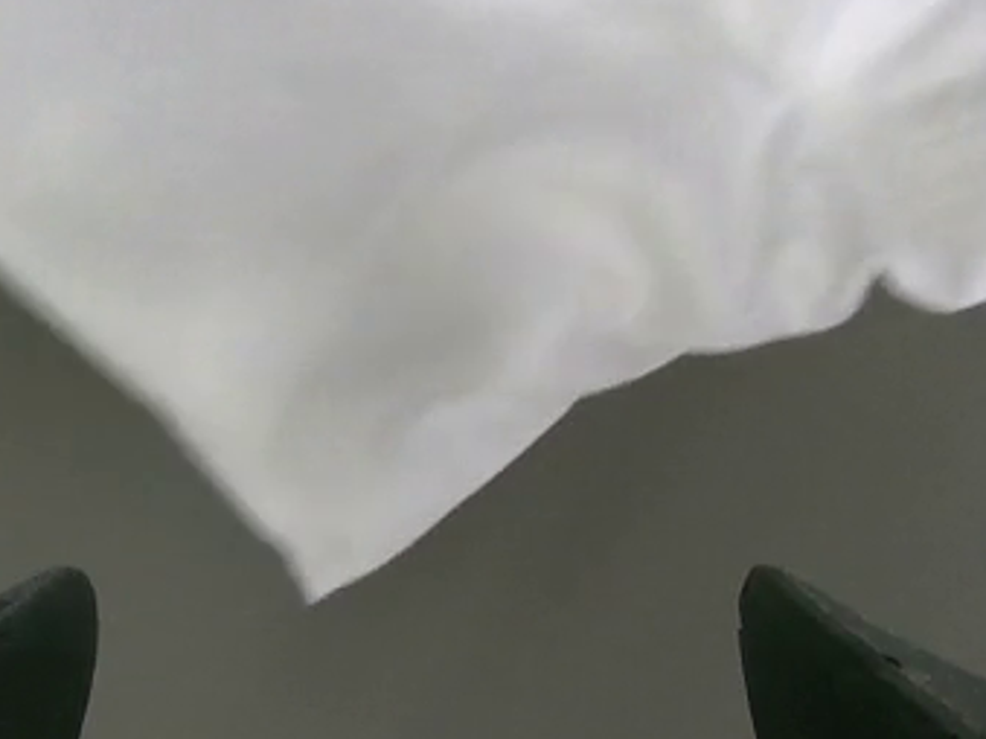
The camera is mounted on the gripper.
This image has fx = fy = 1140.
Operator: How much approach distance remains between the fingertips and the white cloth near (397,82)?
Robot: About 9.5 cm.
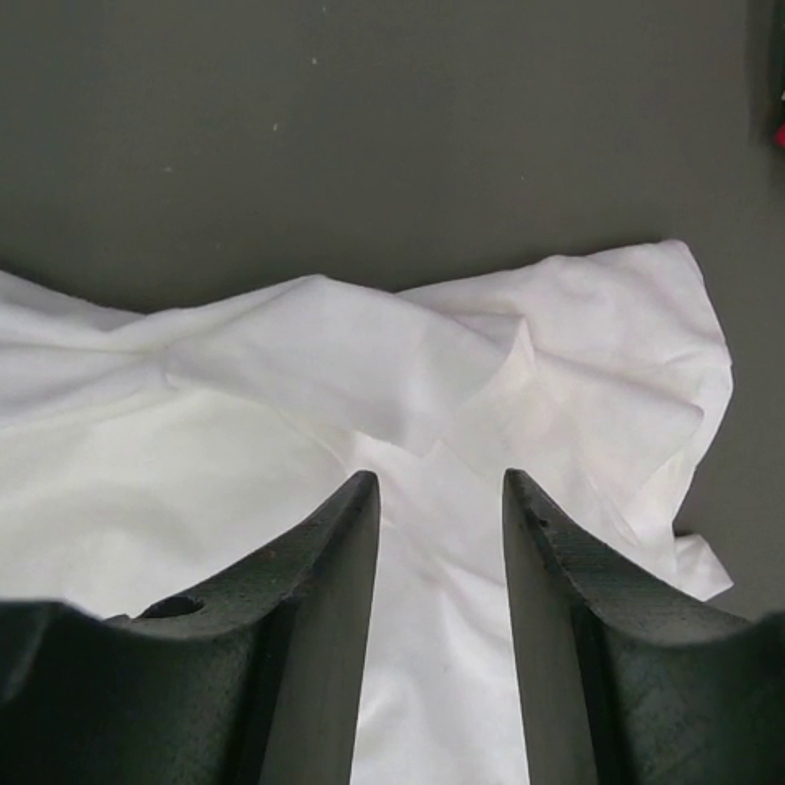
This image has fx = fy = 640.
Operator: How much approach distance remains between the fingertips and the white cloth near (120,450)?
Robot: About 3.3 cm.
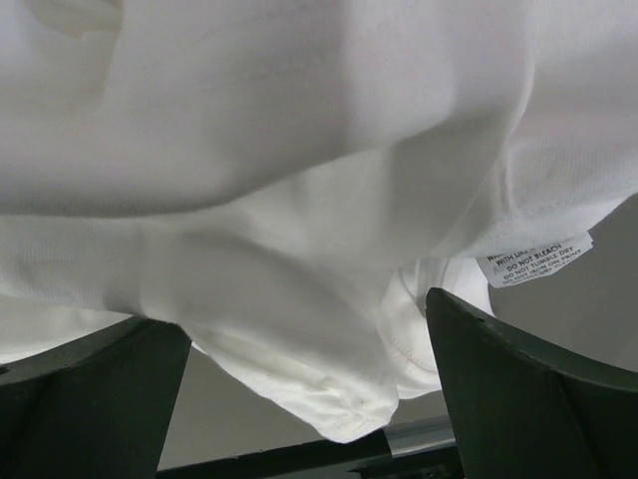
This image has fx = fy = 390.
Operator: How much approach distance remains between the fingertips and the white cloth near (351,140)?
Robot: About 2.2 cm.
